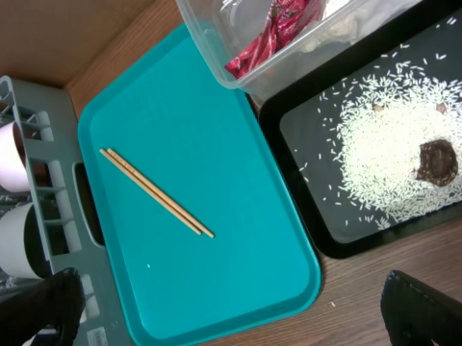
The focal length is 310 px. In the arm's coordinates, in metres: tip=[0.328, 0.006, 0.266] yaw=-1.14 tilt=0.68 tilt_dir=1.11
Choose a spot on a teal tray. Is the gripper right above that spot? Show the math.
Teal tray: at (207, 287)
Going straight down, the gripper lands at: (347, 223)
Error right in the image ≈ -0.177 m
Error up in the image ≈ -0.093 m
Image right, in the arm's axes = (cos(yaw), sin(yaw)) = (cos(-1.14), sin(-1.14)) = (0.418, -0.909)
Image up, in the arm's axes = (-sin(yaw), cos(yaw)) = (0.909, 0.418)
Move = error right * image right + error up * image up = -0.177 * (0.418, -0.909) + (-0.093) * (0.909, 0.418) = (-0.159, 0.122) m
Target = tip + move = (0.328, 0.006) + (-0.159, 0.122) = (0.169, 0.128) m
Distance to move = sqrt((-0.159)^2 + 0.122^2) = 0.200 m
Lined up (within 0.02 m)? 0.200 >= 0.02, so no
